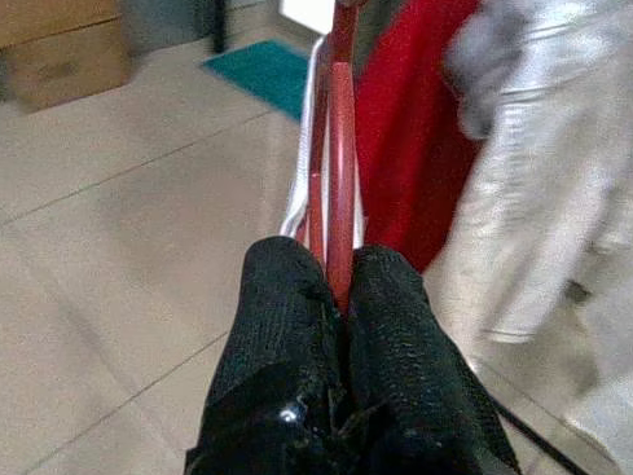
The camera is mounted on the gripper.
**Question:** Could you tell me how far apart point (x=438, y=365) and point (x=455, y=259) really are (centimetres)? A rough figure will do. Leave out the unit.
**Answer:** 46

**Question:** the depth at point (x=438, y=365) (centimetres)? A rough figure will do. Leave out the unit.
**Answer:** 7

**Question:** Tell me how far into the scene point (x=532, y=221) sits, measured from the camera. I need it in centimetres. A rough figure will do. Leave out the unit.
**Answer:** 54

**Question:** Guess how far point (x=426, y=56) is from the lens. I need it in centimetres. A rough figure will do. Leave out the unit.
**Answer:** 49

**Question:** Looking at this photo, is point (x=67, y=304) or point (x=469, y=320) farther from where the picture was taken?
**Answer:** point (x=67, y=304)

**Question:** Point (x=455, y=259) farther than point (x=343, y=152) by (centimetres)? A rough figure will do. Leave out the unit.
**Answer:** 42

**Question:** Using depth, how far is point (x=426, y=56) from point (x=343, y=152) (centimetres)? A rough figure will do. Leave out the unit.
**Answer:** 43

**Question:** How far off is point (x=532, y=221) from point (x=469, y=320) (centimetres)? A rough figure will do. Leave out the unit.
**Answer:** 12

